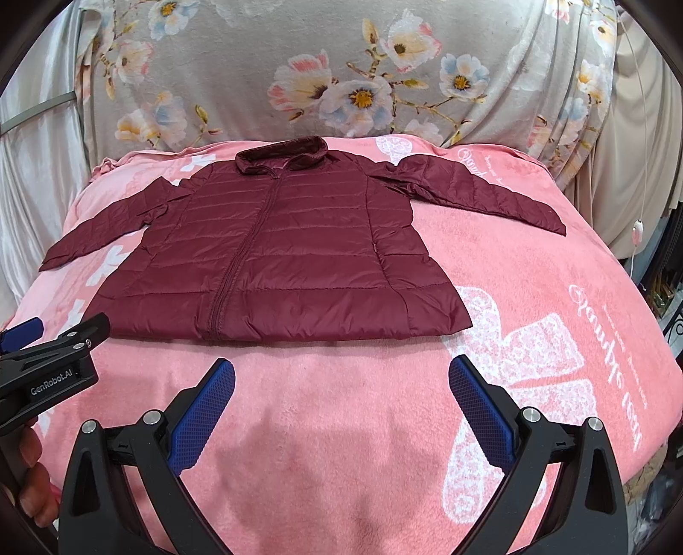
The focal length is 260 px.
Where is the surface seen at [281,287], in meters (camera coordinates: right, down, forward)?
(-0.065, 0.001, 0.276)

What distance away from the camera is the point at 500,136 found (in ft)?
2.096

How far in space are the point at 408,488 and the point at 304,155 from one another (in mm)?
592

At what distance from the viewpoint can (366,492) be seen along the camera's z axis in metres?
0.161

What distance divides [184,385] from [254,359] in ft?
0.271

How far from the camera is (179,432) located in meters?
0.061

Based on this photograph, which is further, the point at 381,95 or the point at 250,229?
the point at 381,95

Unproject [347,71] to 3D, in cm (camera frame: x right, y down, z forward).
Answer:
(1.1, -56.8, 53.0)

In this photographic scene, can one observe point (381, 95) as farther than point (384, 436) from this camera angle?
Yes

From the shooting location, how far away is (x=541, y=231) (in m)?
0.432

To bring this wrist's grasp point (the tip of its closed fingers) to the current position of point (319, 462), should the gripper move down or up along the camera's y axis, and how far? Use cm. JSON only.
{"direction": "down", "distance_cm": 10.6}

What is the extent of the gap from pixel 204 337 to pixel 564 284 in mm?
513

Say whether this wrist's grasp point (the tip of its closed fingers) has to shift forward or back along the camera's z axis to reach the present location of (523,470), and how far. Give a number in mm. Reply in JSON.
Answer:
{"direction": "back", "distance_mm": 87}

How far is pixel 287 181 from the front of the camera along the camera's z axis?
1.709 feet

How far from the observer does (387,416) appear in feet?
0.687

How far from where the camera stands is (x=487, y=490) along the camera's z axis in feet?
0.488

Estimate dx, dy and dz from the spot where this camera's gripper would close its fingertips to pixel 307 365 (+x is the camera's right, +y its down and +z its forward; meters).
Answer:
(-0.035, 0.039, 0.115)

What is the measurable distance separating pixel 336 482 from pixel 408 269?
24.2cm

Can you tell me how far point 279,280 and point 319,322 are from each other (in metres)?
0.070

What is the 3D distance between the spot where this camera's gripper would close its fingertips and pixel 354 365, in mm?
123

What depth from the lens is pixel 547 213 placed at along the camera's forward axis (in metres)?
0.463

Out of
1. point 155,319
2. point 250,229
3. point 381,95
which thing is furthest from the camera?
point 381,95

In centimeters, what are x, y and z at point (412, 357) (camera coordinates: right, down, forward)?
(6.9, 7.0, 25.1)

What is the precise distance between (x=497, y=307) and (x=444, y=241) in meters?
0.140

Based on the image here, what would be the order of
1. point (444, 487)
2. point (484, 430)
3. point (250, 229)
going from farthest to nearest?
1. point (250, 229)
2. point (444, 487)
3. point (484, 430)

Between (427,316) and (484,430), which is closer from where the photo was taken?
(484,430)

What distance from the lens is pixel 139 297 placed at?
0.870 feet
